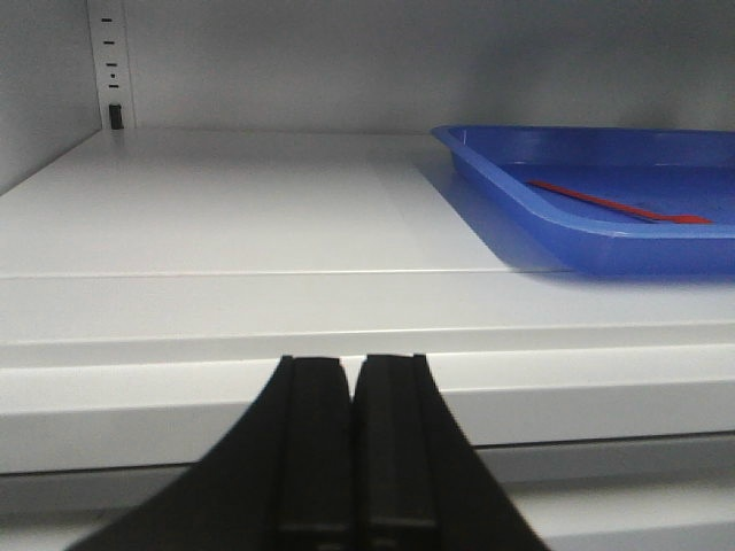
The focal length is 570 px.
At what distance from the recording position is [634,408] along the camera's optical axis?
20.6 cm

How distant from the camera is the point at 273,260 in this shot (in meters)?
0.278

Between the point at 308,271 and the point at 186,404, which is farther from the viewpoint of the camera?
the point at 308,271

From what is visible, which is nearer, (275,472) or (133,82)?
(275,472)

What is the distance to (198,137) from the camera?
0.541 metres

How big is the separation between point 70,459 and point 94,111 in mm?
437

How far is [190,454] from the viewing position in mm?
188

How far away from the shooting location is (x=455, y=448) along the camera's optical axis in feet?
0.277

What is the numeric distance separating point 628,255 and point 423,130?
1.286 feet

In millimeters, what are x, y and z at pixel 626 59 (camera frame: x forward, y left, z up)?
(618, -294, 207)

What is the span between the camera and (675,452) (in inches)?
8.71

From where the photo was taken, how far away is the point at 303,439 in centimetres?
8.6

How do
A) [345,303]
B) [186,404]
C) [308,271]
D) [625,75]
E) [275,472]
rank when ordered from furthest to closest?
1. [625,75]
2. [308,271]
3. [345,303]
4. [186,404]
5. [275,472]

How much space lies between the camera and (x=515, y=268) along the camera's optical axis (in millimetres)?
279

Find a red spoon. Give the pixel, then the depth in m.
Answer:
(620, 207), 0.367 m

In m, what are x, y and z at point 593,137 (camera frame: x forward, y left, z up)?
(0.484, -0.202, 0.096)

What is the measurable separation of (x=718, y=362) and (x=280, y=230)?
0.214 m

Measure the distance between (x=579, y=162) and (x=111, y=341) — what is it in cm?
40.8
